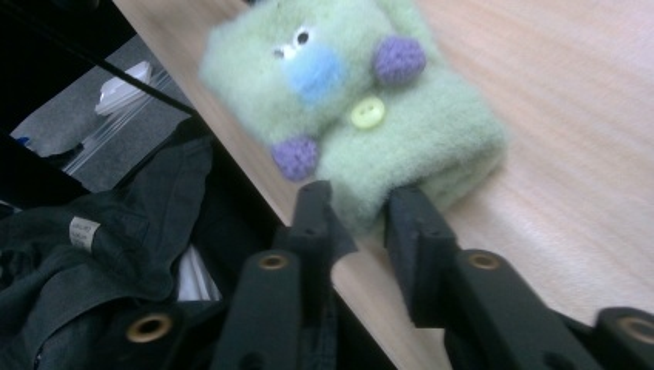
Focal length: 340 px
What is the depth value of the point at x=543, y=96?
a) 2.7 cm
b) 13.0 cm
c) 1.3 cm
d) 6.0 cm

b

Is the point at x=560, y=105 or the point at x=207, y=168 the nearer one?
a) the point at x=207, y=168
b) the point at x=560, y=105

b

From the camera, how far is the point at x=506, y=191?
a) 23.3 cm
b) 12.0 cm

b

